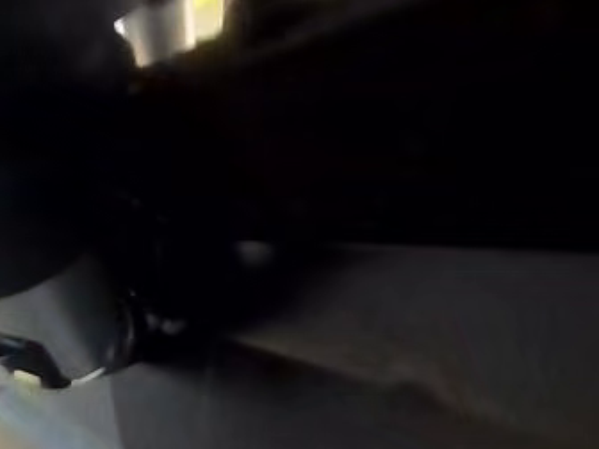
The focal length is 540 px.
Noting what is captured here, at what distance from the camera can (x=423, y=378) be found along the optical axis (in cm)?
8.5

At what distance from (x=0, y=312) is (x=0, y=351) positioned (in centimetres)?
1.3

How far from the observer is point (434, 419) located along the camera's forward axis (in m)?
0.083

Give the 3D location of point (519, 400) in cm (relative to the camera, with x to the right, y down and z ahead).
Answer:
(2.8, 2.3, 7.8)

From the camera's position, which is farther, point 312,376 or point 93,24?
point 312,376

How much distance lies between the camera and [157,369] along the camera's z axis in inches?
4.25

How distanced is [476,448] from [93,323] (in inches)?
2.40

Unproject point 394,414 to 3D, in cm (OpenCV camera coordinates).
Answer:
(1.4, 2.8, 8.5)

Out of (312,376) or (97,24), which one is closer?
(97,24)

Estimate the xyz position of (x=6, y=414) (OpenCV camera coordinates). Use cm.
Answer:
(-7.3, 4.8, 12.7)

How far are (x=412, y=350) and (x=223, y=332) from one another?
0.114 feet

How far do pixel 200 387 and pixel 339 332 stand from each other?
29 mm

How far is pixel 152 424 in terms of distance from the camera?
0.344ft

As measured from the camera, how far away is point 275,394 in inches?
3.73

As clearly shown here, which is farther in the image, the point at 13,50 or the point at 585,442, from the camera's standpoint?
the point at 585,442

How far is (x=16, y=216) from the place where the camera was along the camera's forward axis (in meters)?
0.066

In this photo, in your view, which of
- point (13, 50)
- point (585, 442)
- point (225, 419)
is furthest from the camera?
point (225, 419)

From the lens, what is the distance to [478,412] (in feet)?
0.263

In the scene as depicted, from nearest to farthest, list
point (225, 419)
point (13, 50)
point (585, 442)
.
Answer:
1. point (13, 50)
2. point (585, 442)
3. point (225, 419)

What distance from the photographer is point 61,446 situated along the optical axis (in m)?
0.116

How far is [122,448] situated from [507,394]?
73 millimetres

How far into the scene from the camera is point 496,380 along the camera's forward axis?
0.265 feet

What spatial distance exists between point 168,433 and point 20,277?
46 millimetres
